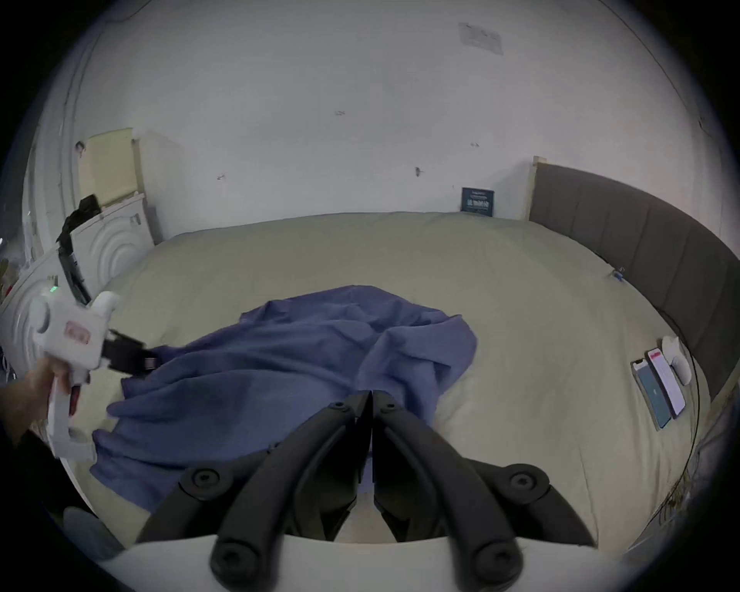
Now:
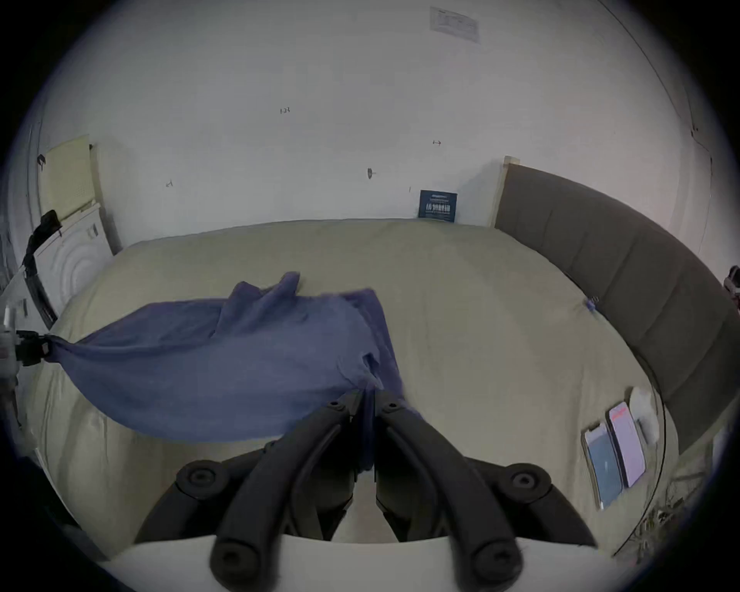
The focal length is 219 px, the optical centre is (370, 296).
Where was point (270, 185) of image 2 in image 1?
[323, 181]
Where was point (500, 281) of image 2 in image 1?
[543, 257]
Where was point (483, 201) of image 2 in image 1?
[516, 198]
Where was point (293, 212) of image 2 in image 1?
[344, 206]
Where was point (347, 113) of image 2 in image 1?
[393, 116]
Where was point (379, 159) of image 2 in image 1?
[423, 159]
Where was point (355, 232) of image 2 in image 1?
[410, 221]
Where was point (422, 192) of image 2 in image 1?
[463, 189]
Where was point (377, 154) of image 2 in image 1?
[422, 154]
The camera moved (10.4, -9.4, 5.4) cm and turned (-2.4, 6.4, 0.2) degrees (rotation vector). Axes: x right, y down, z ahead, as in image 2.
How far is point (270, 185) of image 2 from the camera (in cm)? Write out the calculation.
In image 1: (323, 181)
Lens distortion: too large to triangulate
Depth by eye ≈ 77.3 cm
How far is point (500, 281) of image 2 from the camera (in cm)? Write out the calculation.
In image 1: (543, 257)
Lens distortion: too large to triangulate
Depth by eye ≈ 45.4 cm
